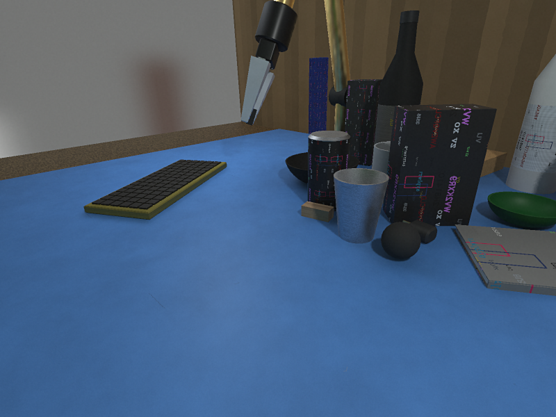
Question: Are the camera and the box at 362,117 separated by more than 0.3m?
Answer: yes

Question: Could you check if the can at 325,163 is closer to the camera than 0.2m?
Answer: no

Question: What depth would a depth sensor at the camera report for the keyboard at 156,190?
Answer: 0.590m

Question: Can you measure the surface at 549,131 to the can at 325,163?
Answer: 0.386m

